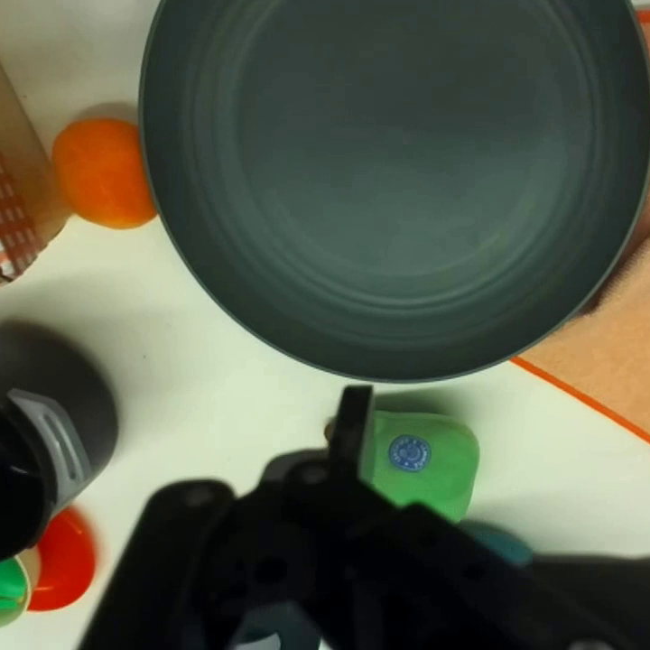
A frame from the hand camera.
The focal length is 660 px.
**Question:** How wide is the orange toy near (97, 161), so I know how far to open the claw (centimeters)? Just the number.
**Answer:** 4.2

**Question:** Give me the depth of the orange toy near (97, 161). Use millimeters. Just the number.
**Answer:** 326

